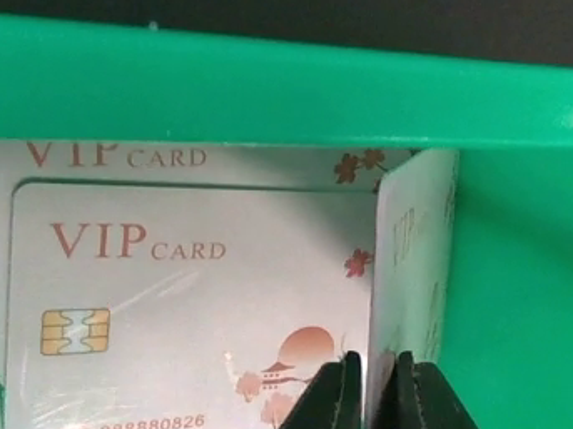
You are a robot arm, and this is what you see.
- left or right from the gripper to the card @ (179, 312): left
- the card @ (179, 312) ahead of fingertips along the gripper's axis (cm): 3.2
